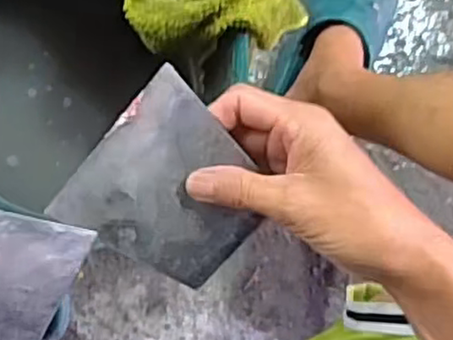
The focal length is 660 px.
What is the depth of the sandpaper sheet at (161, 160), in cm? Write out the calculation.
Endpoints: (175, 70), (50, 219)
Actual size ≈ 10.7 cm
Apparent size = √((175 − 50)² + (219 − 70)²) = 194 px
Depth = focal length × actual size ÷ apparent size = 660 × 10.7 ÷ 194 = 36.4 cm
